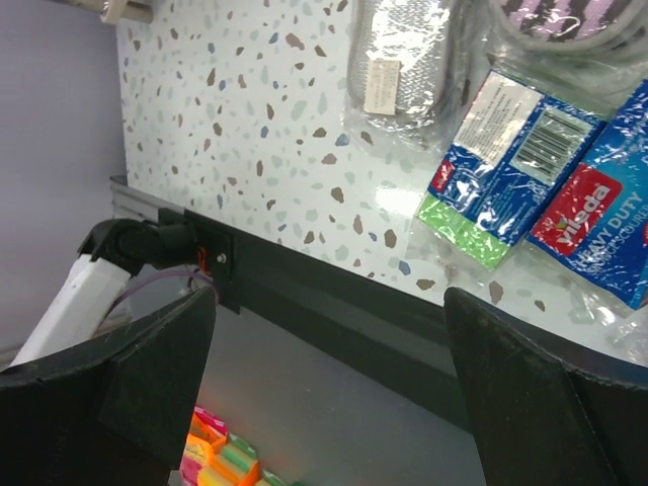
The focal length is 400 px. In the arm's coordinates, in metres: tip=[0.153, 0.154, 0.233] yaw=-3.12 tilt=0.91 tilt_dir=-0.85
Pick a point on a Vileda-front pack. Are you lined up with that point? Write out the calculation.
Vileda-front pack: pixel (592, 228)
Spot straight below the gripper: (484, 233)
Gap right in the picture: about 0.063 m
Gap up in the picture: about 0.012 m
Picture right, in the arm's axes = (cos(yaw), sin(yaw)) = (cos(-3.12), sin(-3.12)) = (-1.000, -0.022)
Picture up, in the arm's axes = (-sin(yaw), cos(yaw)) = (0.022, -1.000)
Move = gap right * picture right + gap up * picture up = 0.063 * (-1.000, -0.022) + 0.012 * (0.022, -1.000) = (-0.063, -0.013) m
New position = tip + move = (0.153, 0.154) + (-0.063, -0.013) = (0.090, 0.141) m
Distance to move = sqrt((-0.063)^2 + (-0.013)^2) = 0.064 m
Lined up (within 0.02 m)? 0.064 >= 0.02, so no
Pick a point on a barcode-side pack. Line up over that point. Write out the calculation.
Barcode-side pack: pixel (522, 139)
Spot straight below the gripper: (484, 233)
Gap right in the picture: about 0.020 m
Gap up in the picture: about 0.063 m
Picture right, in the arm's axes = (cos(yaw), sin(yaw)) = (cos(-3.12), sin(-3.12)) = (-1.000, -0.022)
Picture up, in the arm's axes = (-sin(yaw), cos(yaw)) = (0.022, -1.000)
Move = gap right * picture right + gap up * picture up = 0.020 * (-1.000, -0.022) + 0.063 * (0.022, -1.000) = (-0.019, -0.063) m
New position = tip + move = (0.153, 0.154) + (-0.019, -0.063) = (0.134, 0.091) m
Distance to move = sqrt((-0.019)^2 + (-0.063)^2) = 0.066 m
Lined up before moving (within 0.02 m)? 0.066 >= 0.02, so no
